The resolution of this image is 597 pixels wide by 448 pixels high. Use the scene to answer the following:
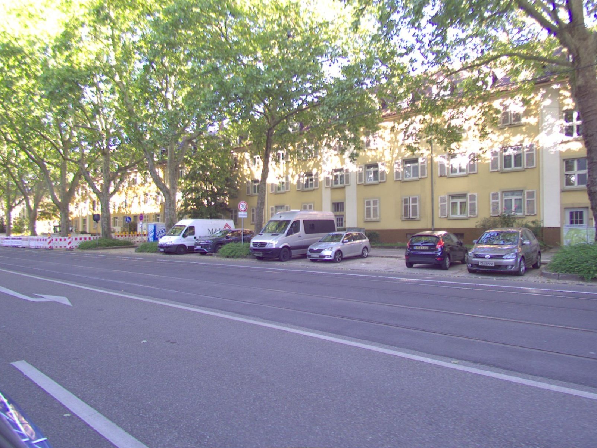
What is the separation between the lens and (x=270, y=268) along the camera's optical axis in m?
15.1

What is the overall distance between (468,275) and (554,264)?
12.8ft

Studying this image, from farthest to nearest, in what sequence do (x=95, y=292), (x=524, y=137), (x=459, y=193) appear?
1. (x=459, y=193)
2. (x=524, y=137)
3. (x=95, y=292)

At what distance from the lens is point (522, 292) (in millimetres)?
8248

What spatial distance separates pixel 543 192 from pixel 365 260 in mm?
12752

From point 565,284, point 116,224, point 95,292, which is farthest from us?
point 116,224

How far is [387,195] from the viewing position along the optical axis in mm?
29673

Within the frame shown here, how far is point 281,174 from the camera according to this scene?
36961 mm

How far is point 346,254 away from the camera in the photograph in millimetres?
18360

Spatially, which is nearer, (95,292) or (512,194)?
(95,292)

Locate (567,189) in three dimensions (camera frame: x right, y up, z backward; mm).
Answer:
(16114, 2028, -22023)

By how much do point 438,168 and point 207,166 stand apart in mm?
23194

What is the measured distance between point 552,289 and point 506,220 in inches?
664

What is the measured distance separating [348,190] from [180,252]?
1475 centimetres

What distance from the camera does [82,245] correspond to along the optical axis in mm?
34745

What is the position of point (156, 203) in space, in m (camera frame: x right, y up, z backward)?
(-19.35, 2.76, -51.09)

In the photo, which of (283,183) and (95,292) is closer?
(95,292)

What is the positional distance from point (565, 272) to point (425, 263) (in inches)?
176

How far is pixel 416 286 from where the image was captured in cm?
941

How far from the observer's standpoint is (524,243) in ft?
42.0

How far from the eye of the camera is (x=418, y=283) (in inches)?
396

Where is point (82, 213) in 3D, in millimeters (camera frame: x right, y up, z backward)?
(-37761, 1755, -65719)

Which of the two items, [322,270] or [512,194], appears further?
[512,194]
